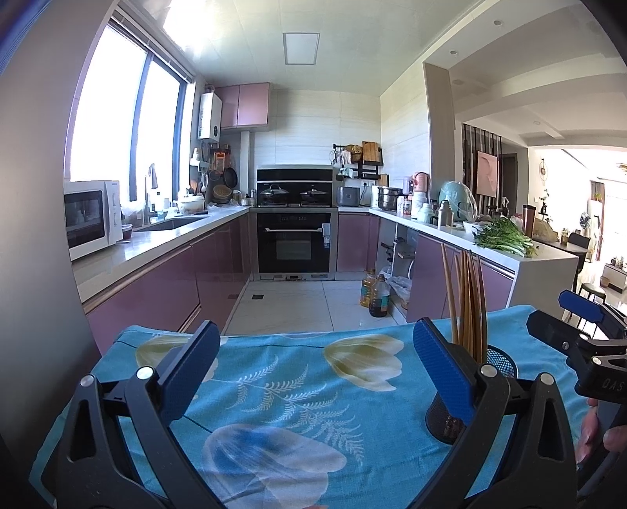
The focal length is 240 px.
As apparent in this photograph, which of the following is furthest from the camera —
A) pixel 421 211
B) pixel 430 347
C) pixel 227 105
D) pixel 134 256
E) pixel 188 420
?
pixel 227 105

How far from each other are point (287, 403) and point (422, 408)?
17.5 cm

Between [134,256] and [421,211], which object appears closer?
[134,256]

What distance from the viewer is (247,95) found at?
2.257 m

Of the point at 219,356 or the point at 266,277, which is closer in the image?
the point at 219,356

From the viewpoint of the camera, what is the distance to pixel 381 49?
4.832 feet

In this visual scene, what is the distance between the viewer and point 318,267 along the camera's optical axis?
255.8 cm

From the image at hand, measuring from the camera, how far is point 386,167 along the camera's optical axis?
2673mm

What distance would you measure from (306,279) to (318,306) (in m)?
0.582

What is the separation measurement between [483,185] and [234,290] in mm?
3699

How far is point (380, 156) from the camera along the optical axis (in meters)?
2.778

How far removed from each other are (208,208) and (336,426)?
7.884 ft

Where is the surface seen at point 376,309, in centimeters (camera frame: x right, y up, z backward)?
(48.5, -45.3, -187.1)

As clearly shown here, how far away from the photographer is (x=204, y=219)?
4.739 feet

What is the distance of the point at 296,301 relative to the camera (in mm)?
2120

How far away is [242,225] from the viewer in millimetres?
2259

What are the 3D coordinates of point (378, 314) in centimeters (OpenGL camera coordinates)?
(50.6, -49.6, -186.8)
